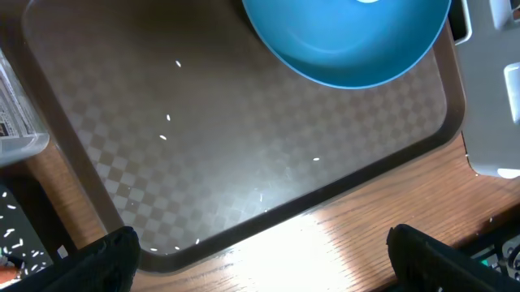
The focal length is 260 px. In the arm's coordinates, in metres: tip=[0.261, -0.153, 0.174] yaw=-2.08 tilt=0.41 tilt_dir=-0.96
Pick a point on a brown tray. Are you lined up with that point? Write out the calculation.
Brown tray: at (212, 144)
Where the gripper would land: (228, 163)
Error right in the image ≈ -0.017 m
Error up in the image ≈ 0.019 m
Image right, in the arm's axes = (cos(yaw), sin(yaw)) = (cos(-2.08), sin(-2.08)) = (-0.487, -0.873)
Image up, in the arm's axes = (-sin(yaw), cos(yaw)) = (0.873, -0.487)
Move = error right × image right + error up × image up = -0.017 × (-0.487, -0.873) + 0.019 × (0.873, -0.487) = (0.025, 0.006) m
New position = tip + move = (0.261, -0.153) + (0.025, 0.006) = (0.286, -0.147) m
Distance to move = √(0.025² + 0.006²) = 0.026 m
Lined up (within 0.02 m)? 0.026 ≥ 0.02, so no
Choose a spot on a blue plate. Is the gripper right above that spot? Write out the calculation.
Blue plate: at (351, 43)
Where the gripper would land: (228, 163)
Error right in the image ≈ 0.130 m
Error up in the image ≈ 0.128 m
Image right, in the arm's axes = (cos(yaw), sin(yaw)) = (cos(-2.08), sin(-2.08)) = (-0.487, -0.873)
Image up, in the arm's axes = (-sin(yaw), cos(yaw)) = (0.873, -0.487)
Move = error right × image right + error up × image up = 0.130 × (-0.487, -0.873) + 0.128 × (0.873, -0.487) = (0.048, -0.176) m
New position = tip + move = (0.261, -0.153) + (0.048, -0.176) = (0.309, -0.329) m
Distance to move = √(0.048² + (-0.176)²) = 0.182 m
Lined up (within 0.02 m)? 0.182 ≥ 0.02, so no
